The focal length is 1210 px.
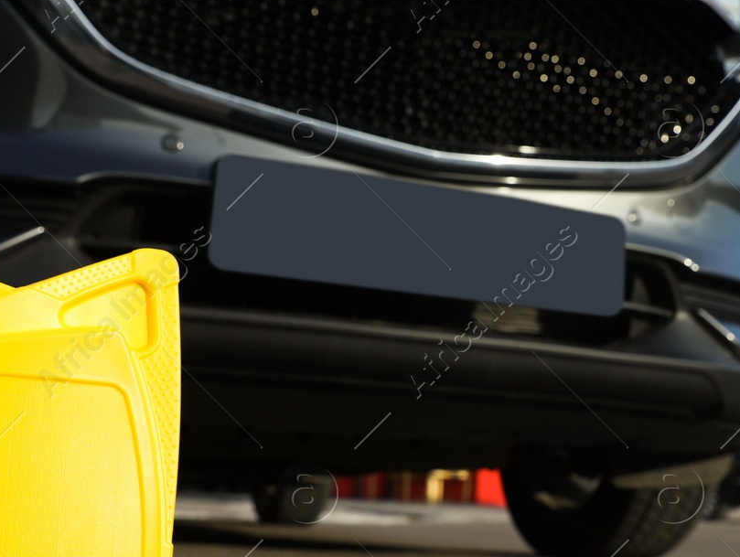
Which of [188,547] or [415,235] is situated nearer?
[415,235]

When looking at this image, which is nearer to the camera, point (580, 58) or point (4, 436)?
point (4, 436)

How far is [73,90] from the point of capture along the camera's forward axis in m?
2.19

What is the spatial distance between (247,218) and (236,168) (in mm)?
90

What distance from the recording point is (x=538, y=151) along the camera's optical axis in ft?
8.37

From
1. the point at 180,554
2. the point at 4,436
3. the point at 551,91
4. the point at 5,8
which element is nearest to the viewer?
the point at 4,436

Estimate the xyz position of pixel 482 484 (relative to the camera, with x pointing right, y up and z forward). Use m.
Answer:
(1.59, -2.92, 17.09)

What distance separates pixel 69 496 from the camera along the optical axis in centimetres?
145

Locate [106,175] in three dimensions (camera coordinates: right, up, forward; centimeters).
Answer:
(-45, 18, 216)

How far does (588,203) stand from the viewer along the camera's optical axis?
2.50 meters

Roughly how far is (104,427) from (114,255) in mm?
746

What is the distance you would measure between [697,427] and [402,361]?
2.61 ft

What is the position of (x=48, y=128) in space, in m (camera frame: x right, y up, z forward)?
(-0.55, 0.26, 2.17)

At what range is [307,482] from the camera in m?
5.13

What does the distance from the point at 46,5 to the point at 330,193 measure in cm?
59

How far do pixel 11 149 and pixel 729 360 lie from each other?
60.2 inches

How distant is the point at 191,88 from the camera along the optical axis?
2246 millimetres

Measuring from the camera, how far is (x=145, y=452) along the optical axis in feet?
4.91

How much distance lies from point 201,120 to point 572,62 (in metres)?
0.89

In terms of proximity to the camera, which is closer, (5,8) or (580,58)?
(5,8)

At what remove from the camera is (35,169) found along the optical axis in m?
2.14

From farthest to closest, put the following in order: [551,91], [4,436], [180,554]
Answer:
[180,554] > [551,91] > [4,436]

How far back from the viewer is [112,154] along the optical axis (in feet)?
7.15
